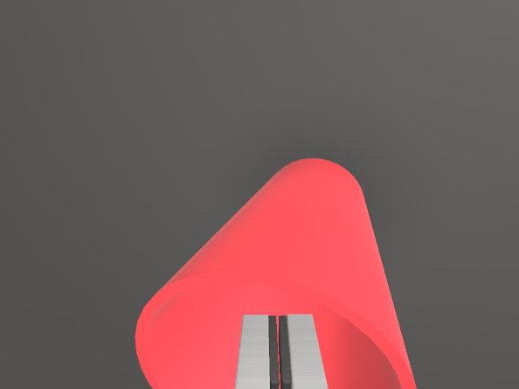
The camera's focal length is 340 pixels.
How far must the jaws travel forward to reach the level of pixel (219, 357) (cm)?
0.5 cm

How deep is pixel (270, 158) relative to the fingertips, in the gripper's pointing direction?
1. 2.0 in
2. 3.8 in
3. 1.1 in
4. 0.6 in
2.

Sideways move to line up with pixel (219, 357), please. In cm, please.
2.0 cm left

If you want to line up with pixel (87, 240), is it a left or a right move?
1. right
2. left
2.

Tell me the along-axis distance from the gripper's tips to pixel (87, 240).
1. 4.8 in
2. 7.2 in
1.

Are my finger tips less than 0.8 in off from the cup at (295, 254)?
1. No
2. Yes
1.

